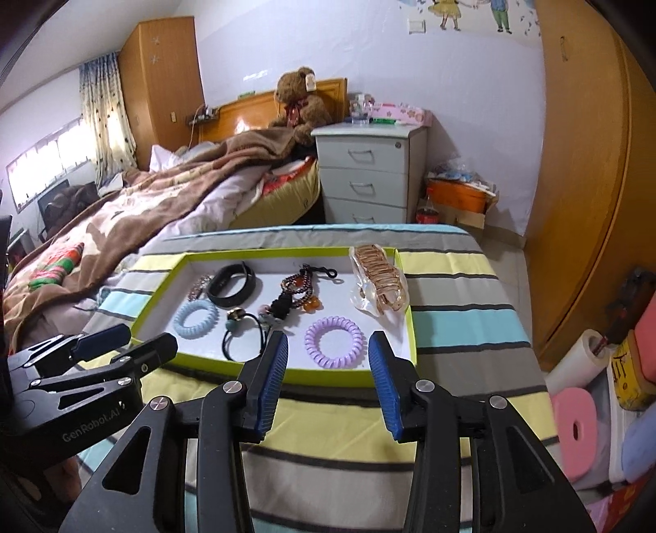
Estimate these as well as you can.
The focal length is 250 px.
How far into the scene is pixel [382, 151], counting from the camera (centimeters)? No need to be exact. Tell me briefly. Answer: Somewhere near 83cm.
dist pixel [217, 94] to pixel [453, 149] (centimeters)? No need to be exact. Answer in a sentence. Answer: That's roughly 186cm.
Taking depth into account, what's the distance between pixel [155, 107] and pixel [494, 185] (centimeters)? No need to be exact. Answer in a sentence. Answer: The distance is about 245cm.
how about pixel [494, 185], is it farther than 43cm from the camera
Reply YES or NO. Answer: YES
How much further away from here is pixel [217, 94] than pixel [453, 149] (centimeters)? No need to be exact. Tell me briefly. Answer: Something like 53cm.
